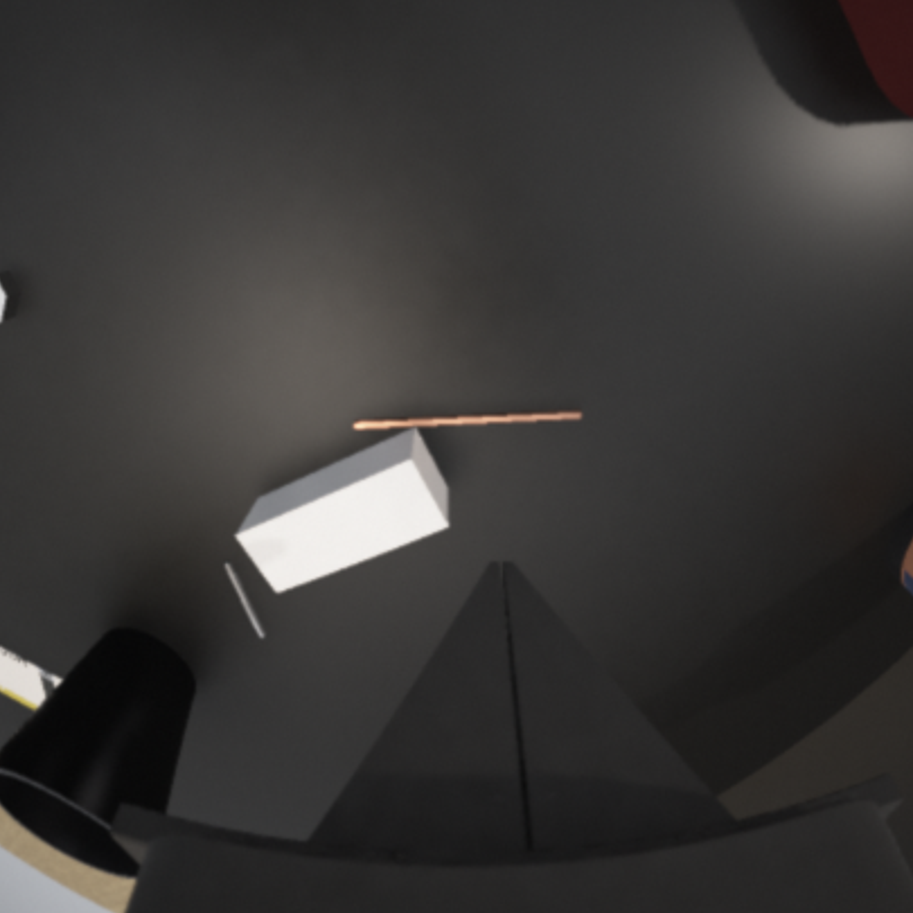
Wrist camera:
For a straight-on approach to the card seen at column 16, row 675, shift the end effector 11.4 inches left and 6.3 inches down.
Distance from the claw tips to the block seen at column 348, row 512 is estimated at 2.7 inches.
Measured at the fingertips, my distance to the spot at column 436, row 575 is 4.0 inches.
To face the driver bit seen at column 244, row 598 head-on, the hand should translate 4.0 inches left and 2.9 inches down.
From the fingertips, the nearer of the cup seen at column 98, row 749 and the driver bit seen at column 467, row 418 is the driver bit.
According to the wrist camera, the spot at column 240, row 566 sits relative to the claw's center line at 2.3 inches down.
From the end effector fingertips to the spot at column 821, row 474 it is 6.7 inches.
